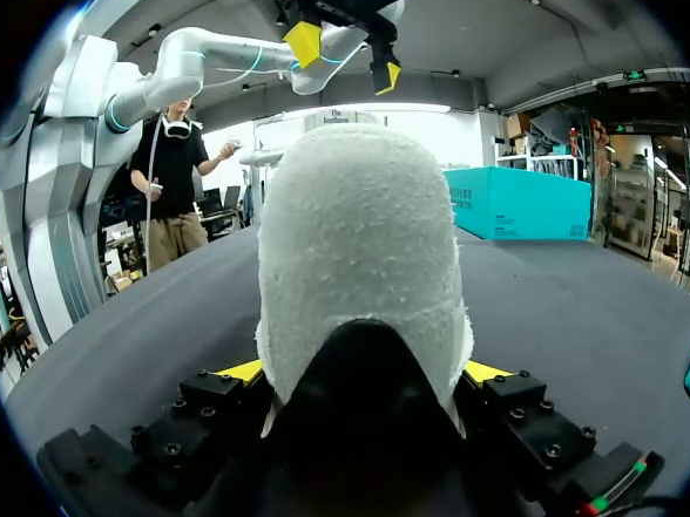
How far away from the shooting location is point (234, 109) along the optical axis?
429.6 centimetres

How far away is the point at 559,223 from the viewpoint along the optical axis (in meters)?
0.36

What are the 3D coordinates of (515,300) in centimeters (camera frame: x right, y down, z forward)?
(15.8, 3.8, 18.7)

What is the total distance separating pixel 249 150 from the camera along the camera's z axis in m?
1.87

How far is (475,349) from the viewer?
137mm

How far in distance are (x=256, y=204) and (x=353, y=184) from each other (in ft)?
7.51

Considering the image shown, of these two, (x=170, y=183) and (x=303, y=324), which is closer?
(x=303, y=324)

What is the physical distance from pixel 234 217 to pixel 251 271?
7.013 ft

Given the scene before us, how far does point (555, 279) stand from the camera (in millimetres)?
213

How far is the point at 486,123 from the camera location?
3.96 m

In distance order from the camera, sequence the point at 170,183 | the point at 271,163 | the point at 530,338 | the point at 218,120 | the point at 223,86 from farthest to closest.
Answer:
1. the point at 218,120
2. the point at 223,86
3. the point at 271,163
4. the point at 170,183
5. the point at 530,338

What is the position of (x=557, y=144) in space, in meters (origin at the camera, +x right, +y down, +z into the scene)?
(2.812, -1.620, 2.127)

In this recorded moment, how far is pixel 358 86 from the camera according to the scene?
4.07m

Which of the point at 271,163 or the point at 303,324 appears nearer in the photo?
the point at 303,324

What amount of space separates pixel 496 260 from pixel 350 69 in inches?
203.75

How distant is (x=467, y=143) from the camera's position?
417.3cm

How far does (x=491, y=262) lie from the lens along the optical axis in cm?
29.0

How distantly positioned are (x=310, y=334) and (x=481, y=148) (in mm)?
5388

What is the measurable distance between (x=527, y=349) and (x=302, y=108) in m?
5.32

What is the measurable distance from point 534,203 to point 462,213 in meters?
0.17

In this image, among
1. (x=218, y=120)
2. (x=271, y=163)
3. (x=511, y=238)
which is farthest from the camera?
(x=218, y=120)

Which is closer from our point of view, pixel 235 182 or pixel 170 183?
pixel 170 183

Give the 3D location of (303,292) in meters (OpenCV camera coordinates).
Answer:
(-0.011, 0.008, 0.061)
